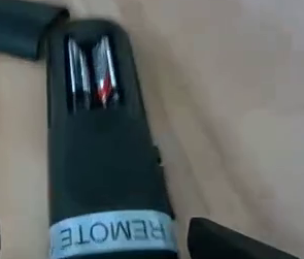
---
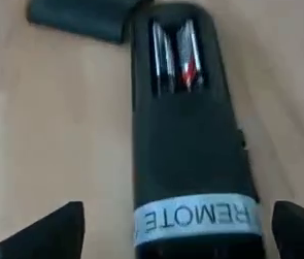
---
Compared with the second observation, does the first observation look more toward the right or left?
Right
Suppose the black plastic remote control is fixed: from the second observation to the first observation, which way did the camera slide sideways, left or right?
Right
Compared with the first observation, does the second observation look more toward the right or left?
Left
